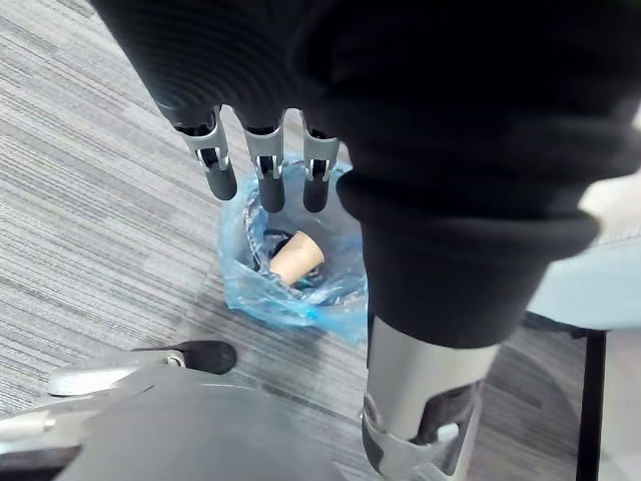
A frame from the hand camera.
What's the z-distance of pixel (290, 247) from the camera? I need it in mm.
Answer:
594 millimeters.
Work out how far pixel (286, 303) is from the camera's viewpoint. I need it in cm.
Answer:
35.5 centimeters.
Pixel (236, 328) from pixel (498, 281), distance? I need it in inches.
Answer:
22.7 inches.
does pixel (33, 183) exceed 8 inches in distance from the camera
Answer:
Yes.
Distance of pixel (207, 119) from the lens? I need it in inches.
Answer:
4.2 inches.
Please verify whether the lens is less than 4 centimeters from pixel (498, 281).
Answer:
No.
